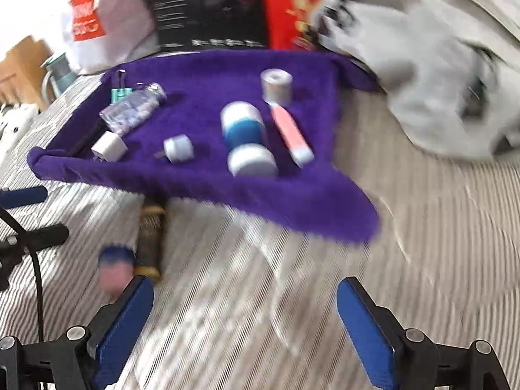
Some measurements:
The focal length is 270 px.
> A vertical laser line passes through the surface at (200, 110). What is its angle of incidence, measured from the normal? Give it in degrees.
1
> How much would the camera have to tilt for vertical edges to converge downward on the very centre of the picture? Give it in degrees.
35
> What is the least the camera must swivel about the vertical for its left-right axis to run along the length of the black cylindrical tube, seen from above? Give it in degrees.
85
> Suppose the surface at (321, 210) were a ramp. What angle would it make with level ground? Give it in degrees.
64
